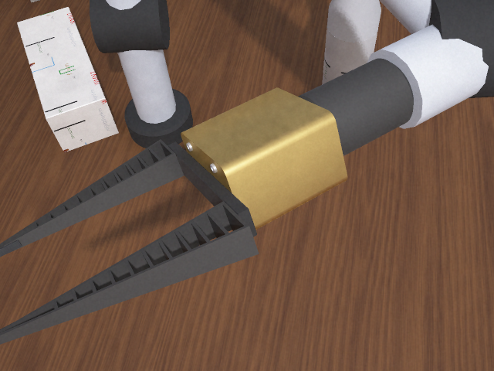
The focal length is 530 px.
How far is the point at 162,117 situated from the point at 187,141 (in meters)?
0.39

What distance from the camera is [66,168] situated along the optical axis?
0.68 meters

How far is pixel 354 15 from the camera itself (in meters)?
0.59

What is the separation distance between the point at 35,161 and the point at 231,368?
1.218ft

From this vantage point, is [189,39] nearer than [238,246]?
No

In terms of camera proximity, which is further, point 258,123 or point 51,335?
point 51,335

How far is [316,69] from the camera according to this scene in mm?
758

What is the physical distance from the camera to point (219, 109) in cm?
72.5

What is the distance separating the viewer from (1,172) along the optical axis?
2.240 feet

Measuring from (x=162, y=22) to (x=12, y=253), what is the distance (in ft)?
1.03

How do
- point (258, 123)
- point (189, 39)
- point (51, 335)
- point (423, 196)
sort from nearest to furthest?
point (258, 123), point (51, 335), point (423, 196), point (189, 39)

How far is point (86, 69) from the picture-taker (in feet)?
2.25

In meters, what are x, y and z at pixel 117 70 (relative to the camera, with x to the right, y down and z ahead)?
(-0.189, -0.167, 0.778)

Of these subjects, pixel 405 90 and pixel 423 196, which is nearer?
pixel 405 90

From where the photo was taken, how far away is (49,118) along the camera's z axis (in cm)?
64.3

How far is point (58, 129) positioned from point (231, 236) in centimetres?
50.0

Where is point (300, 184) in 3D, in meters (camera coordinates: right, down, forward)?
(0.027, -0.001, 0.269)

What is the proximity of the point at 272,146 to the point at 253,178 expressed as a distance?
1.8 cm

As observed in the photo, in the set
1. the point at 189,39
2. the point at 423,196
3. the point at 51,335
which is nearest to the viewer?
the point at 51,335

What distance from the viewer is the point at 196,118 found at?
2.354ft

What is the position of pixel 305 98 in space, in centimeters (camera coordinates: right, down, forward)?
(3.2, -4.7, 28.8)

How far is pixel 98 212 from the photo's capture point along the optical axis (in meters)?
0.30

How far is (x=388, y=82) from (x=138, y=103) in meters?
0.42
